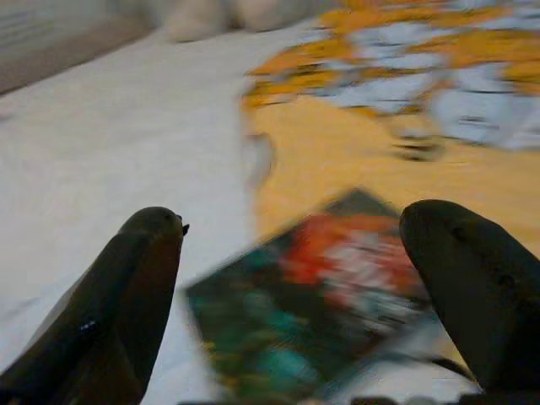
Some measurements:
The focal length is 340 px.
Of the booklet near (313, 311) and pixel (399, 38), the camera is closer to the booklet near (313, 311).
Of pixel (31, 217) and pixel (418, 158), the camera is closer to pixel (418, 158).
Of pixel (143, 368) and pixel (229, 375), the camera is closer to pixel (143, 368).
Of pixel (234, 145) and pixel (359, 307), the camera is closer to pixel (359, 307).
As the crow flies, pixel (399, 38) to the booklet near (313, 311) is 68.7cm.
